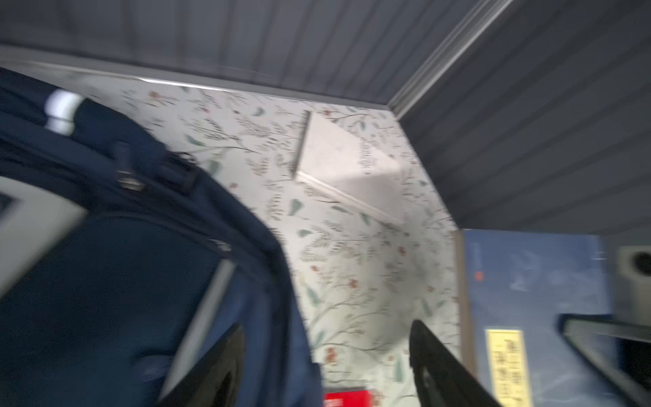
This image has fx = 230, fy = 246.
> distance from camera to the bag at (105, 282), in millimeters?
167
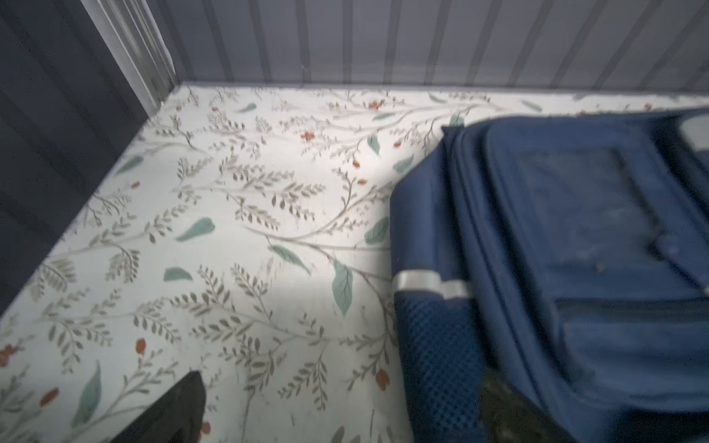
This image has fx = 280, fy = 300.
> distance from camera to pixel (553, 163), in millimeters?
195
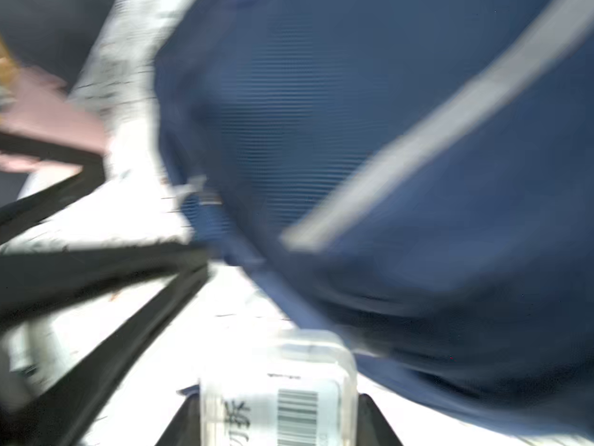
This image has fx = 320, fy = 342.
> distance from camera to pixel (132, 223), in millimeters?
367
